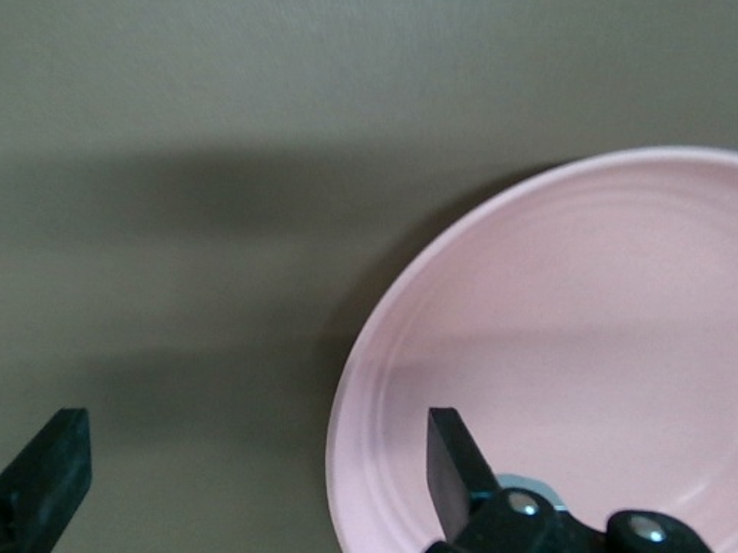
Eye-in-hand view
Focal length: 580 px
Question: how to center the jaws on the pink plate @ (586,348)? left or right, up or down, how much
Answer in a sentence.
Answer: For the TCP to aim directly at the pink plate @ (586,348), the required in-plane correction is 4.4 inches to the right and 0.3 inches up.

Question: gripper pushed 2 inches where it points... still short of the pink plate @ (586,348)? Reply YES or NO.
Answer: NO

